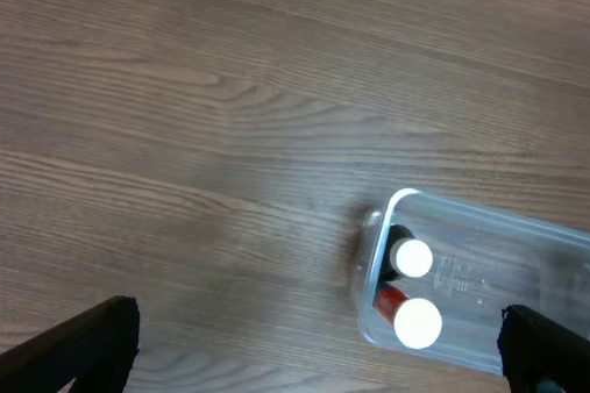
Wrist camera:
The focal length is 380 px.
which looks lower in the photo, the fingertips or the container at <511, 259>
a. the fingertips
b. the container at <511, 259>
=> a.
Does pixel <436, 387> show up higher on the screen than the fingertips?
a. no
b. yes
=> a.
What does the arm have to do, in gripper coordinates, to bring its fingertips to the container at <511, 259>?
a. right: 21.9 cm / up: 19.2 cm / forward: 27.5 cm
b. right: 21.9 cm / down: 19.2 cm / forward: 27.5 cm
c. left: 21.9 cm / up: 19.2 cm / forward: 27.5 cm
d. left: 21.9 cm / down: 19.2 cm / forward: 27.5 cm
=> b.
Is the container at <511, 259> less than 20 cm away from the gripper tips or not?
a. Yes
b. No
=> b.
